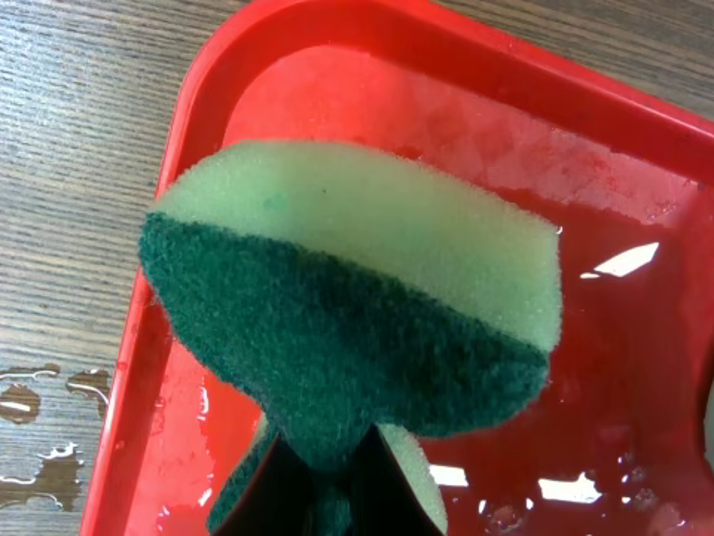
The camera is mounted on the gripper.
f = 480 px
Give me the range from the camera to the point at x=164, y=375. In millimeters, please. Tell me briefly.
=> The point at x=164, y=375 sits 160 mm from the camera.
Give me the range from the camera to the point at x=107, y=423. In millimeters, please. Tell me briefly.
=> The point at x=107, y=423 sits 147 mm from the camera.
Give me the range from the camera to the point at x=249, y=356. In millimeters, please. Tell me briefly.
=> The point at x=249, y=356 sits 75 mm from the camera.
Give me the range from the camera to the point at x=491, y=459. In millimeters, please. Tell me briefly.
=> The point at x=491, y=459 sits 201 mm from the camera.
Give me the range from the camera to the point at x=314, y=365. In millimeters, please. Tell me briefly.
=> The point at x=314, y=365 sits 74 mm from the camera.
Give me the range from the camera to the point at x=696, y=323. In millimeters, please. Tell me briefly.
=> The point at x=696, y=323 sits 202 mm from the camera.
